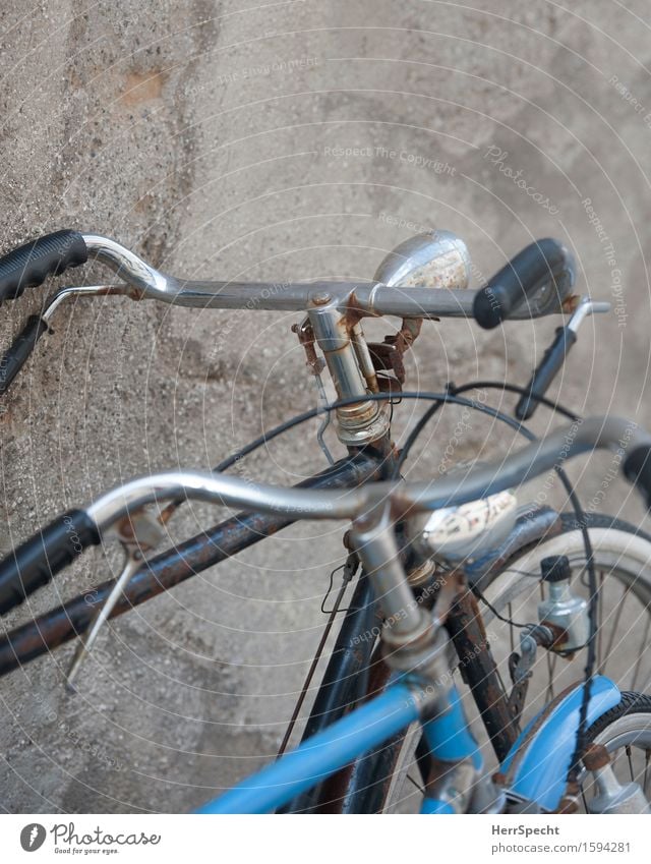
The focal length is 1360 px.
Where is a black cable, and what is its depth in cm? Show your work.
Location: (586, 545)
Endpoints: (479, 381), (577, 774)
Span in the image = √((577 - 479)² + (774 - 381)²) = 405 px
Real span ≈ 40.2 cm
Distance = focal length × real span / span in the image = 1360 × 40.2 / 405 = 135.0 cm
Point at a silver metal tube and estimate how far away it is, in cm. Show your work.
Location: (291, 291)
Endpoints: (87, 246), (555, 311)
Span in the image = √((555 - 87)² + (311 - 246)²) = 472 px
Real span ≈ 46.0 cm
Distance = focal length × real span / span in the image = 1360 × 46.0 / 472 = 132.5 cm
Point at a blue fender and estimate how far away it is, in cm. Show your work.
Location: (553, 743)
Endpoints: (517, 794), (602, 676)
Span in the image = √((602 - 517)² + (794 - 676)²) = 145 px
Real span ≈ 14.8 cm
Distance = focal length × real span / span in the image = 1360 × 14.8 / 145 = 138.8 cm
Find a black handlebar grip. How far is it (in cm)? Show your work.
Location: (523, 281)
Endpoints: (474, 317), (566, 249)
Span in the image = √((566 - 474)² + (317 - 249)²) = 114 px
Real span ≈ 9.2 cm
Distance = focal length × real span / span in the image = 1360 × 9.2 / 114 = 109.8 cm
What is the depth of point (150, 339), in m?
1.770
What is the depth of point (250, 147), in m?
1.816
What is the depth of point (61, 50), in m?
1.497
